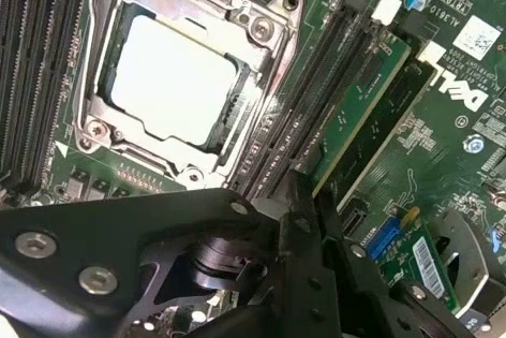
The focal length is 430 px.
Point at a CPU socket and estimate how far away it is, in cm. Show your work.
Location: (188, 57)
Edge pixels: (85, 55), (273, 95)
Apparent span = √((273 − 85)² + (95 − 55)²) = 192 px
Actual span ≈ 7.7 cm
Depth = focal length × actual span / apparent span = 430 × 7.7 / 192 = 17.2 cm
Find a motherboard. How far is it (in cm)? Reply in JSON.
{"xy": [445, 97], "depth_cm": 16.8}
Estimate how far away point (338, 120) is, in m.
0.167
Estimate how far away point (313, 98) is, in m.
0.171
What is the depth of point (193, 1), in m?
0.153
